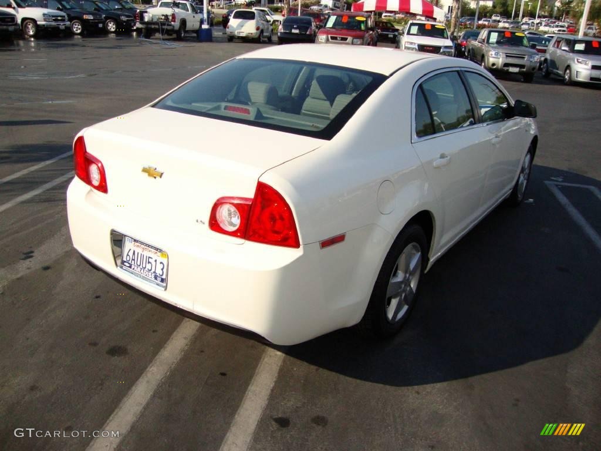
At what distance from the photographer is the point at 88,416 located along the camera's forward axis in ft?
9.20

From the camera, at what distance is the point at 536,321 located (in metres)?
3.95

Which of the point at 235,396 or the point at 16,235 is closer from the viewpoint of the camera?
the point at 235,396

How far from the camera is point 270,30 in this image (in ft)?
108

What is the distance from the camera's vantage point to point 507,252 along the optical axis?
16.7 feet

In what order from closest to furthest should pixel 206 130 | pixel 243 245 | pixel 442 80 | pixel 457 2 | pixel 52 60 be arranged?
pixel 243 245
pixel 206 130
pixel 442 80
pixel 52 60
pixel 457 2

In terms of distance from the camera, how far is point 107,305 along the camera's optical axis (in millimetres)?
3799

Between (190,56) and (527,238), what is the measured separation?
60.2ft

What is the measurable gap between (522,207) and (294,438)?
466 centimetres

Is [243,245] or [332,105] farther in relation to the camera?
[332,105]

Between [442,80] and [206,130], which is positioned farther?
[442,80]

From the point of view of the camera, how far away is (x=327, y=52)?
4.11 metres

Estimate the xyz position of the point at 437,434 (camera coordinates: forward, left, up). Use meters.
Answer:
(2.82, -0.68, -1.04)

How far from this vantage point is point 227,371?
3.23 meters

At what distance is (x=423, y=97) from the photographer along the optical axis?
148 inches

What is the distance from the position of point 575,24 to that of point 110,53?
4274 centimetres

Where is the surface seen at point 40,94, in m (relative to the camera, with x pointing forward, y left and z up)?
(11.41, 5.24, 2.64)

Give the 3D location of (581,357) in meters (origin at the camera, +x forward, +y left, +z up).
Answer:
(3.55, -1.77, -0.83)

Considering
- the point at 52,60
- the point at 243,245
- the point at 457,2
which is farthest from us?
the point at 457,2

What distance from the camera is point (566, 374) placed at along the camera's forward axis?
11.1ft

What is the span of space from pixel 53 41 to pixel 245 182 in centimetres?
2558

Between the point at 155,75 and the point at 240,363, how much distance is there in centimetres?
1351

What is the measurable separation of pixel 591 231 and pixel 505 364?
299 cm
